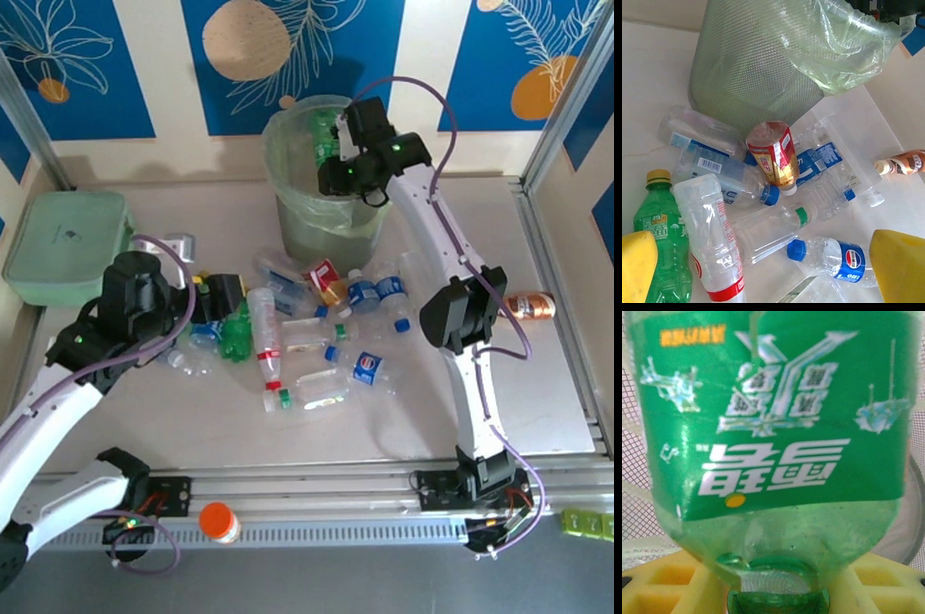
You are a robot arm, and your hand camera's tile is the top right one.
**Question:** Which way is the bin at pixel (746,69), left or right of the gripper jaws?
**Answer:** left

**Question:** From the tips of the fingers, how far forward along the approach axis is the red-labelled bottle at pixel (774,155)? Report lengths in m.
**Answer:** 0.241 m

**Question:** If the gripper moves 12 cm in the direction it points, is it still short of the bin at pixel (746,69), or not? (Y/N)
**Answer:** Y

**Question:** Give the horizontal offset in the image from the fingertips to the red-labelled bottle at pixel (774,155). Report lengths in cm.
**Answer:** right: 1.8 cm

